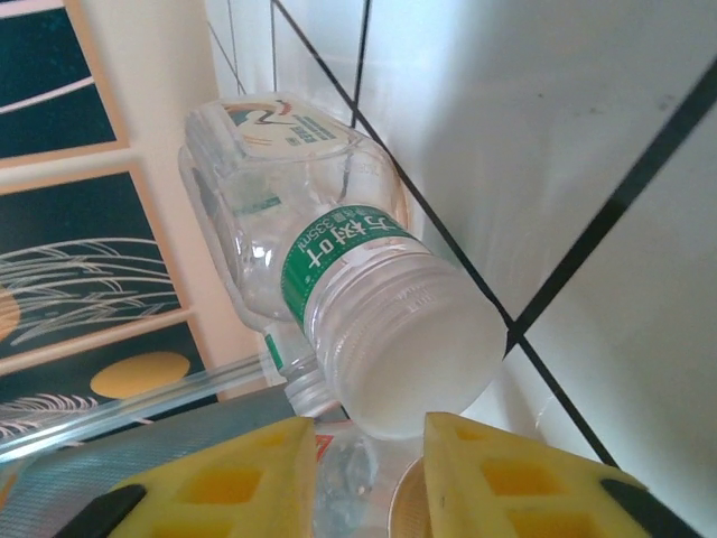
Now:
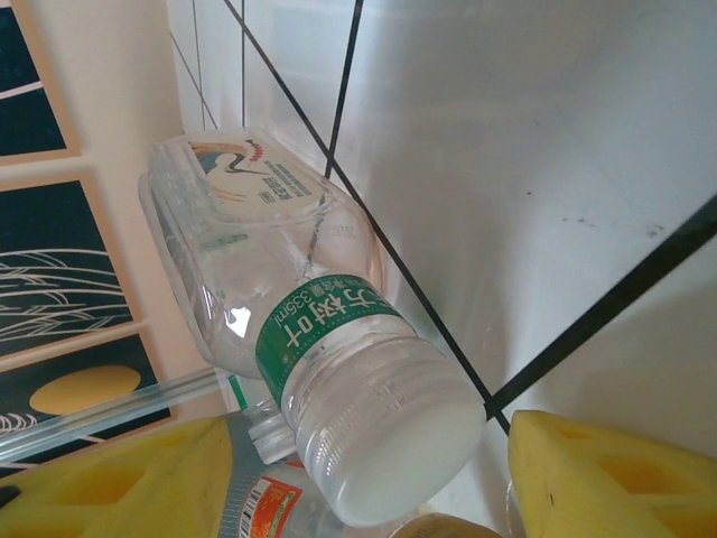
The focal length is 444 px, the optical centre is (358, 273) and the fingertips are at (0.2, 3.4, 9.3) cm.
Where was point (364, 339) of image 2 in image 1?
[381, 255]
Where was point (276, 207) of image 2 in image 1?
[301, 149]
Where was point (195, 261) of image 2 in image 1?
[226, 202]
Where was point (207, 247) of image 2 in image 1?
[240, 191]
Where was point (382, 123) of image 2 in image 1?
[402, 66]
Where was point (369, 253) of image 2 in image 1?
[393, 194]
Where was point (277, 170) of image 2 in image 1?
[304, 121]
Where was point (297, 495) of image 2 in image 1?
[331, 441]
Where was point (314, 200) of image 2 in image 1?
[338, 142]
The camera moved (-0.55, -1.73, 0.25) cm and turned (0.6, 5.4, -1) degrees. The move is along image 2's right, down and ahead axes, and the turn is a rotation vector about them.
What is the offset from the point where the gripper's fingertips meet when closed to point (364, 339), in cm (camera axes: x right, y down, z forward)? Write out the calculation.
Same point in image 1: (381, 255)
Lens distortion: small
With the camera's turn undone = (381, 255) rotated by (-0.6, -5.4, 1) degrees = (339, 260)
Disparity in y = 260 - 339 = -79 px
Pixels from centre = 260 - 273 = -13 px
Depth = (focal length * move down - pixels from centre * move ahead) / disparity = (444 * (-1.73) - (-13) * 0.25) / (-79) = (-768.12 - (-3.25)) / (-79) = -764.87 / (-79) = 9.7 cm
Right of the camera = (x - centre x) * depth / focal length = (364 - 358) * 9.7 / 444 = 0.1 cm
Down from the camera = (y - centre y) * depth / focal length = (339 - 273) * 9.7 / 444 = 1.4 cm
Offset = (right, down, depth) - fingertips = (0.1, 1.4, 9.7) - (0.2, 3.4, 9.3) = (-0.1, -2.0, 0.4) cm
Between the fingers? maybe
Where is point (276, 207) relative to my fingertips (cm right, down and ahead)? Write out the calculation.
Same point in image 1: (301, 149)
Lens distortion: small
With the camera's turn undone = (301, 149) rotated by (-0.6, -5.4, 1) degrees = (260, 151)
Disparity in y = 151 - 207 = -56 px
Pixels from centre = 151 - 273 = -122 px
Depth = (focal length * move down - pixels from centre * move ahead) / disparity = (444 * (-1.73) - (-122) * 0.25) / (-56) = (-768.12 - (-30.5)) / (-56) = -737.62 / (-56) = 13.2 cm
Right of the camera = (x - centre x) * depth / focal length = (276 - 358) * 13.2 / 444 = -2.4 cm
Down from the camera = (y - centre y) * depth / focal length = (207 - 273) * 13.2 / 444 = -2.0 cm
Offset = (right, down, depth) - fingertips = (-2.4, -2.0, 13.2) - (0.2, 3.4, 9.3) = (-2.6, -5.4, 3.9) cm
Between the fingers? no
